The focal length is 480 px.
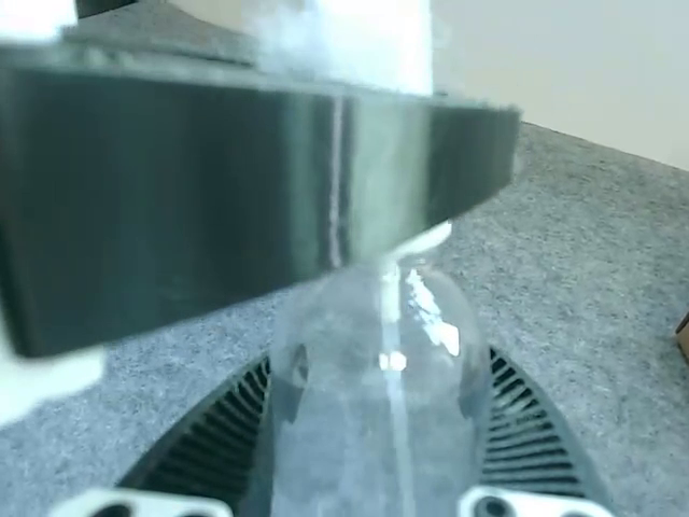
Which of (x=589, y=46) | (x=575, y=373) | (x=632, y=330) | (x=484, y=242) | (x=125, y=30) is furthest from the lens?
(x=125, y=30)

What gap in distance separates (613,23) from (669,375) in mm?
262

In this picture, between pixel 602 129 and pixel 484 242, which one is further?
pixel 602 129

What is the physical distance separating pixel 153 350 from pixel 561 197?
28.6 cm

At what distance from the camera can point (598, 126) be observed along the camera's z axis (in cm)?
40.5

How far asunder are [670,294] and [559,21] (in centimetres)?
22.8

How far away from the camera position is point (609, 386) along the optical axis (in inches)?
9.15

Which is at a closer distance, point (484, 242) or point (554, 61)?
point (484, 242)

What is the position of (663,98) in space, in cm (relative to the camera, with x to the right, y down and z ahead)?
(23.0, -12.1, 36.5)

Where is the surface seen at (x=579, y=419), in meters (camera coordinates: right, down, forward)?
(0.100, 0.072, 0.219)

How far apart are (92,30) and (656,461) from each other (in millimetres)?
669

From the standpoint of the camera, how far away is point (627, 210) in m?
0.341

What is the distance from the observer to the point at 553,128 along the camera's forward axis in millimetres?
426

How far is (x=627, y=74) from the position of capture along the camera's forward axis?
371mm

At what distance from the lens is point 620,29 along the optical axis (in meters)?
0.356

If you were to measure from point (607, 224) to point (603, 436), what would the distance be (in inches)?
6.49

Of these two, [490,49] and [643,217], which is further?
[490,49]

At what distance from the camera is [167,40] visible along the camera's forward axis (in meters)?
0.555

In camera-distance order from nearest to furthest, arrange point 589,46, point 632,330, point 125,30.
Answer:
point 632,330, point 589,46, point 125,30

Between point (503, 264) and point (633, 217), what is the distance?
4.49 inches

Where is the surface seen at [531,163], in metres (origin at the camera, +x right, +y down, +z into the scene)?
(0.138, -0.076, 0.386)

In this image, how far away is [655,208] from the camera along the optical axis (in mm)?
344

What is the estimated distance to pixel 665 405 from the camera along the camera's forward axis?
8.87 inches
